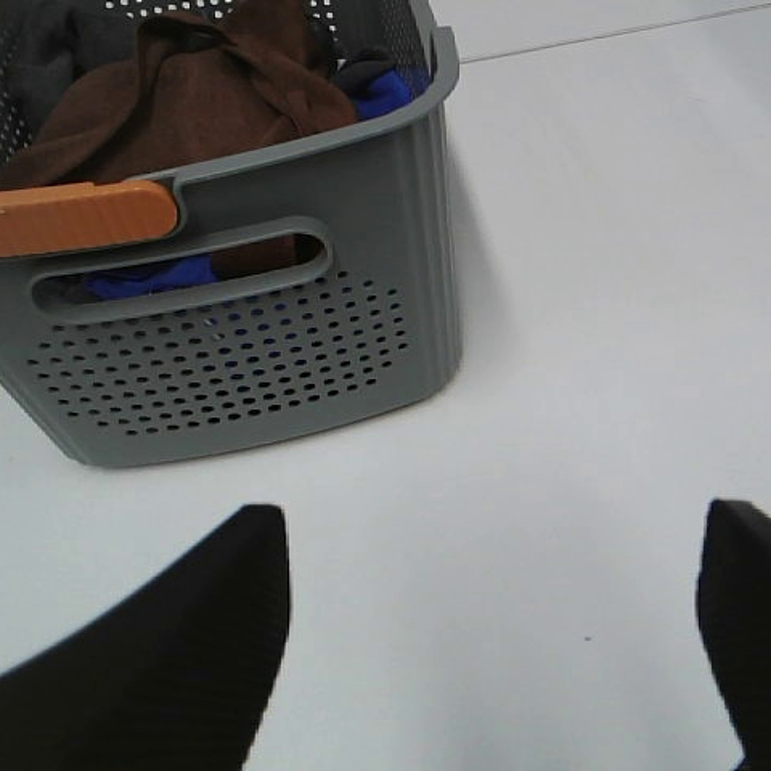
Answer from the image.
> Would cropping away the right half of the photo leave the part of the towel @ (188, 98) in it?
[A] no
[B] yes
[B]
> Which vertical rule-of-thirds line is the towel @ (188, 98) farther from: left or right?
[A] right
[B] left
[A]
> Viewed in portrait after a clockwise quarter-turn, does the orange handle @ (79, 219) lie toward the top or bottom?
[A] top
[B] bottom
[A]
